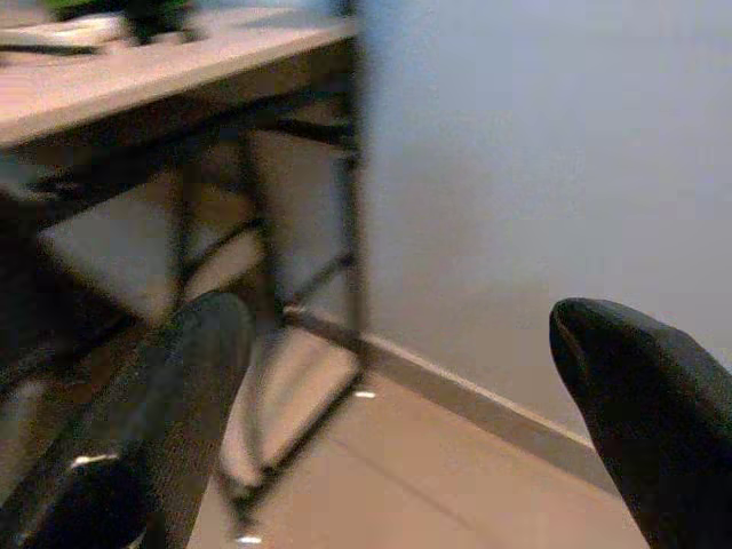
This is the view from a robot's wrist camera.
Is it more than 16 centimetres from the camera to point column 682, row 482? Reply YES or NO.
NO

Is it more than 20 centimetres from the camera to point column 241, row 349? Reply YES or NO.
NO

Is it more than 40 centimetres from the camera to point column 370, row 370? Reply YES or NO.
YES

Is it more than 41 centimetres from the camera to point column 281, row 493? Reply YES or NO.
YES

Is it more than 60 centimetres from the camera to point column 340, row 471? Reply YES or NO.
YES

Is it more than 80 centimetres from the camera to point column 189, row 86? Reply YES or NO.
NO

